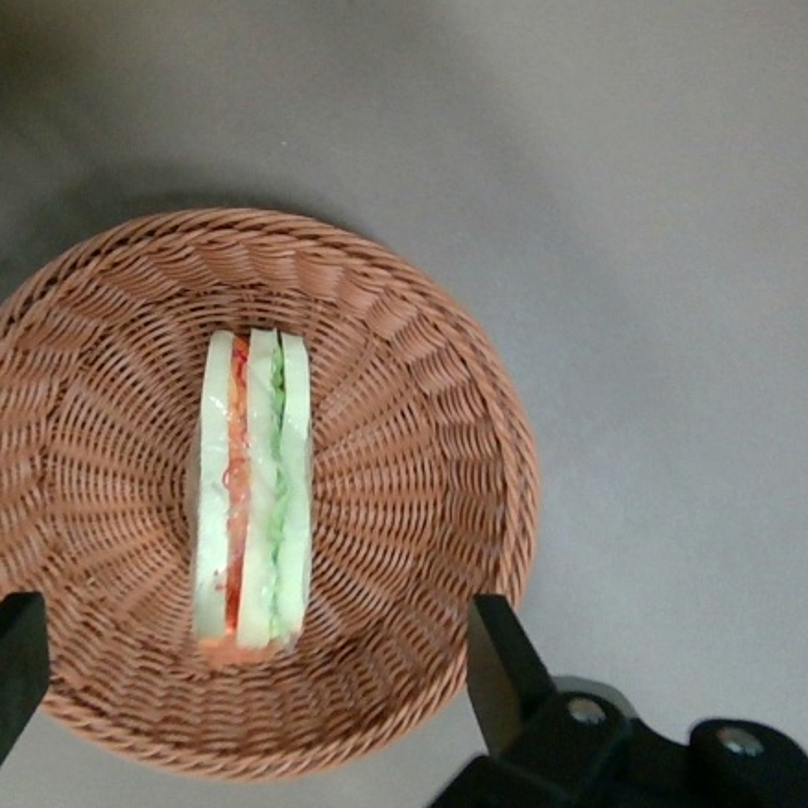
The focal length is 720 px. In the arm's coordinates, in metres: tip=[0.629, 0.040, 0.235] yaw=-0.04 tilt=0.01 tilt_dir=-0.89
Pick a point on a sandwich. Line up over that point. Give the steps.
Sandwich: at (253, 493)
Going straight down, the gripper lands at: (286, 429)
Gap right in the image ≈ -0.013 m
Gap up in the image ≈ -0.022 m
Image right, in the arm's axes = (cos(yaw), sin(yaw)) = (cos(-0.04), sin(-0.04)) = (0.999, -0.040)
Image up, in the arm's axes = (-sin(yaw), cos(yaw)) = (0.040, 0.999)
Move = gap right × image right + gap up × image up = -0.013 × (0.999, -0.040) + (-0.022) × (0.040, 0.999) = (-0.014, -0.021) m
Goal = tip + move = (0.629, 0.040) + (-0.014, -0.021) = (0.615, 0.019) m
Distance to move = √((-0.014)² + (-0.021)²) = 0.025 m
Lined up already (within 0.02 m)? 0.025 ≥ 0.02, so no
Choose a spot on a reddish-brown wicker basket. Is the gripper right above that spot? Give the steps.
Reddish-brown wicker basket: at (74, 423)
Going straight down, the gripper lands at: (286, 429)
Gap right in the image ≈ -0.114 m
Gap up in the image ≈ -0.010 m
Image right, in the arm's axes = (cos(yaw), sin(yaw)) = (cos(-0.04), sin(-0.04)) = (0.999, -0.040)
Image up, in the arm's axes = (-sin(yaw), cos(yaw)) = (0.040, 0.999)
Move = gap right × image right + gap up × image up = -0.114 × (0.999, -0.040) + (-0.010) × (0.040, 0.999) = (-0.114, -0.005) m
Goal = tip + move = (0.629, 0.040) + (-0.114, -0.005) = (0.515, 0.035) m
Distance to move = √((-0.114)² + (-0.005)²) = 0.114 m
Lined up (within 0.02 m)? 0.114 ≥ 0.02, so no
